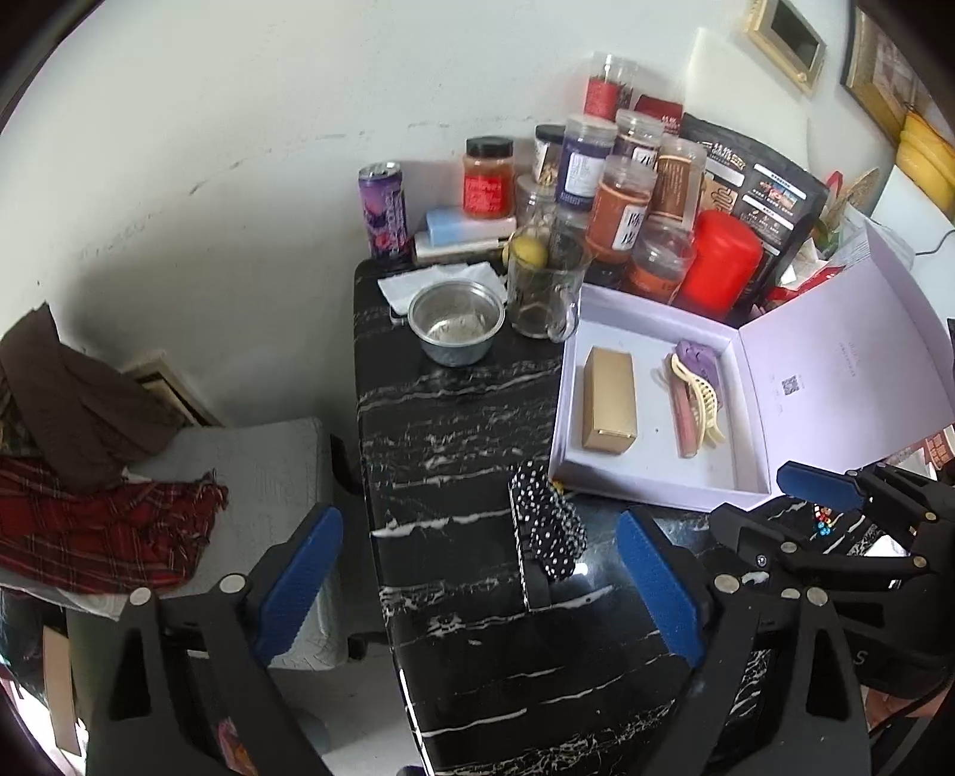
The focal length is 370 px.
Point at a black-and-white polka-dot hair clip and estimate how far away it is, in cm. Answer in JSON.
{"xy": [547, 529], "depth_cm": 25.2}
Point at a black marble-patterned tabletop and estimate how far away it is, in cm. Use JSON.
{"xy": [454, 430], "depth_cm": 35.4}
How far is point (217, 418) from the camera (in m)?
0.718
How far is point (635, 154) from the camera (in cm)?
31.1
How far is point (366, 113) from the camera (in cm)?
32.7
